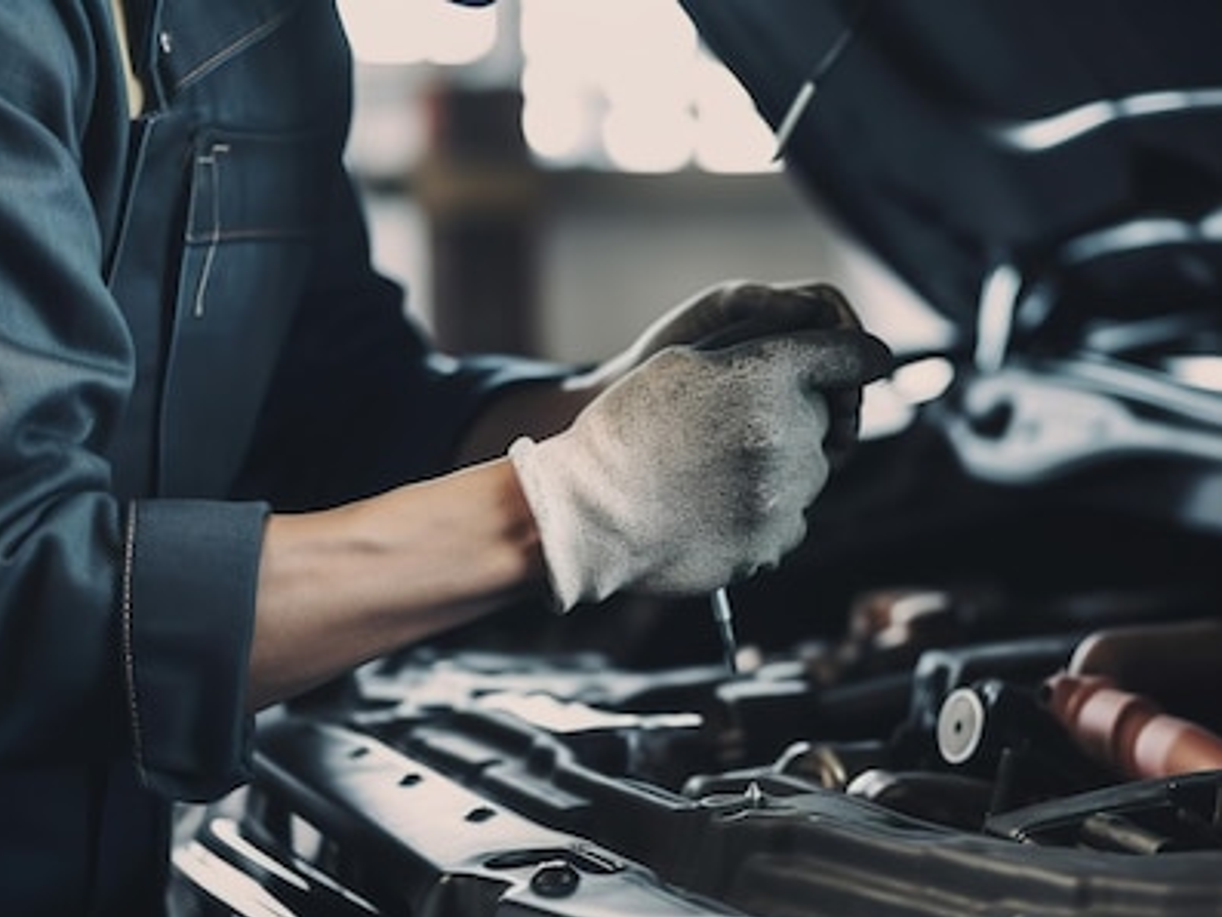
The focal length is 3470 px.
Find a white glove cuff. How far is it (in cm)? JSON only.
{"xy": [552, 524], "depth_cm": 139.6}
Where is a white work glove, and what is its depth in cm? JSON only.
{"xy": [700, 447], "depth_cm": 141.8}
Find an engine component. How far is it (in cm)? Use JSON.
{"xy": [1137, 730], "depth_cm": 152.5}
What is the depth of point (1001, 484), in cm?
202.9
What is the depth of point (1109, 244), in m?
1.961
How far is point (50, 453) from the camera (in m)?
1.359
